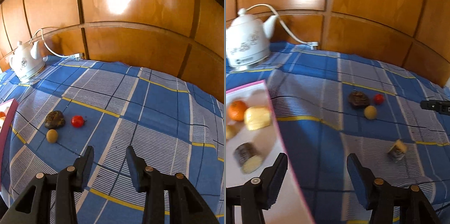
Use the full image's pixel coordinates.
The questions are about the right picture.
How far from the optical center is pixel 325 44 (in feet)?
1.593

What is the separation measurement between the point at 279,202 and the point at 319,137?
109mm

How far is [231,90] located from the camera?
20.0cm

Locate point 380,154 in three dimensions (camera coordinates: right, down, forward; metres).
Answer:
(0.077, 0.073, 0.213)

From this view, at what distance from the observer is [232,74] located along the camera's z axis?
0.281 metres

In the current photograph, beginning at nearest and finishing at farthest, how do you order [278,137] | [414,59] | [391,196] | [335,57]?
[391,196]
[278,137]
[335,57]
[414,59]

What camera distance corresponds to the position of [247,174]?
5.20 inches

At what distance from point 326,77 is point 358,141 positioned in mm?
196

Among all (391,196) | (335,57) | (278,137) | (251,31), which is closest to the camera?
(391,196)

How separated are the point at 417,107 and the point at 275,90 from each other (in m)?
0.398

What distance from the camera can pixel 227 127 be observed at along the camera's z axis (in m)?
0.150

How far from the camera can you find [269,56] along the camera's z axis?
1.215 feet

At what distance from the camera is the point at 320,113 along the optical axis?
241 millimetres

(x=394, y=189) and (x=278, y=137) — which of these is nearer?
(x=394, y=189)

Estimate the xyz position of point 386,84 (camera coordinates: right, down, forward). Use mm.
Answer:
(154, -86, 386)

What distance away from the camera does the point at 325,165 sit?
17.0 centimetres

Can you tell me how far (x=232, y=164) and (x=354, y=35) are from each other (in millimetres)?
556

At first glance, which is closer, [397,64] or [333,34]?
[333,34]

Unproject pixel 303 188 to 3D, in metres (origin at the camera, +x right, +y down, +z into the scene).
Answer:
(-0.043, 0.101, 0.145)

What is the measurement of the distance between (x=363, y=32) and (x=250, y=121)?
503 millimetres

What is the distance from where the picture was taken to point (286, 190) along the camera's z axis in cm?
13.5
